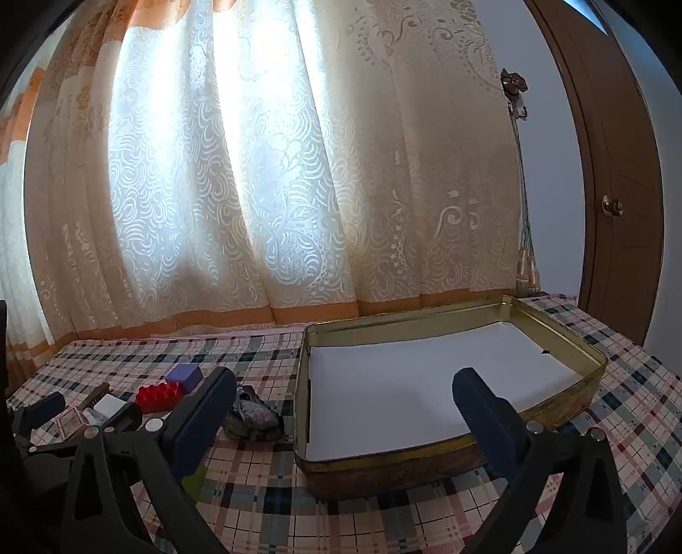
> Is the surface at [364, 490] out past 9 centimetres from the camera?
Yes.
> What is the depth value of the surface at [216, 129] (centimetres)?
Approx. 30.1 centimetres.
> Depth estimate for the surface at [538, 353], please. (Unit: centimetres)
Approx. 24.6 centimetres.
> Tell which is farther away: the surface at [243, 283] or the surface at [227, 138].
The surface at [243, 283].
